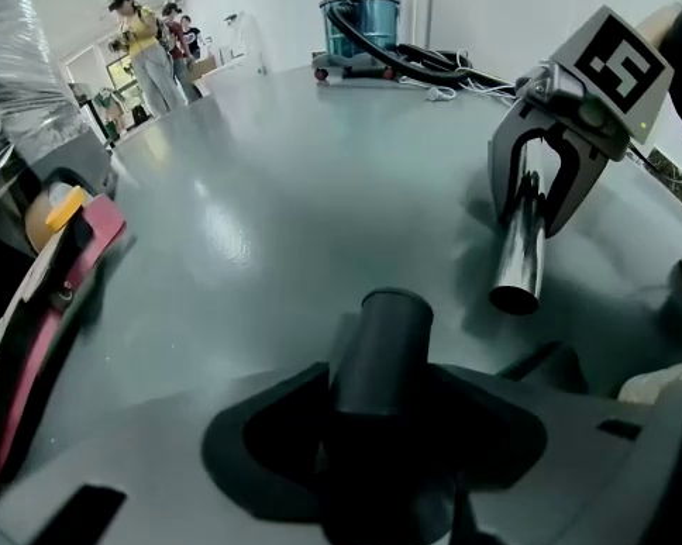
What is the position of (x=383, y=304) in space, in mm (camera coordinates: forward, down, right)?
(97, 15, 20)

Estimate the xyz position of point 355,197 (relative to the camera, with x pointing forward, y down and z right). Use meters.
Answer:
(0.226, -0.082, 0.015)

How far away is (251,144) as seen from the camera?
36.3 centimetres

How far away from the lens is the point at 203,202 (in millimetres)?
271

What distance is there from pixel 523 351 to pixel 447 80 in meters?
0.781

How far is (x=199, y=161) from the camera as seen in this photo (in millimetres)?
367

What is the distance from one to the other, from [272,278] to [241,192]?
158 mm

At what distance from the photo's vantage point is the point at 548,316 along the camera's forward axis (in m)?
0.123

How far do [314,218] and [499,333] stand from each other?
7.69 inches

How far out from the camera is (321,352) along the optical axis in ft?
0.466

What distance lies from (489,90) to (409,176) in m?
0.703

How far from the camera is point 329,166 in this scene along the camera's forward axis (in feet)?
0.890

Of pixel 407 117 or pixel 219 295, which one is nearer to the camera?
pixel 219 295

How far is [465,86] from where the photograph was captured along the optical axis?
19.71 inches

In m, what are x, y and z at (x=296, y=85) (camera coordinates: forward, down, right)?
(0.719, -0.779, -0.215)

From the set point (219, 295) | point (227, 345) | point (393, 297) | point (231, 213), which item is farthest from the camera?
point (231, 213)

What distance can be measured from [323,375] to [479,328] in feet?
0.378

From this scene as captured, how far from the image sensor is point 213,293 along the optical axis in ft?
0.600

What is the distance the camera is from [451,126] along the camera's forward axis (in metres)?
0.324

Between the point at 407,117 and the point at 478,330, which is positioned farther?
the point at 407,117

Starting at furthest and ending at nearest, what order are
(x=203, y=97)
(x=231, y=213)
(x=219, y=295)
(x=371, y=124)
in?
(x=203, y=97), (x=371, y=124), (x=231, y=213), (x=219, y=295)

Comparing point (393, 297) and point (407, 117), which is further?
point (407, 117)

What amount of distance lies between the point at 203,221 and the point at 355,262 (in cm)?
20.3
